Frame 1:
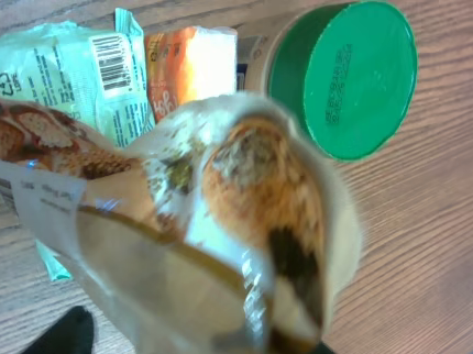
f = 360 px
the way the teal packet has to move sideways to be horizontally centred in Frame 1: right.
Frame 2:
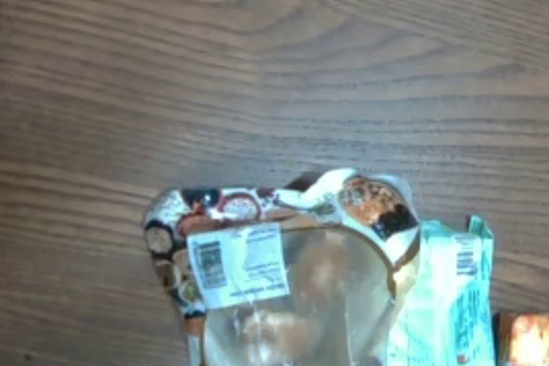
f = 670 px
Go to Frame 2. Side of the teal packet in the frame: right.
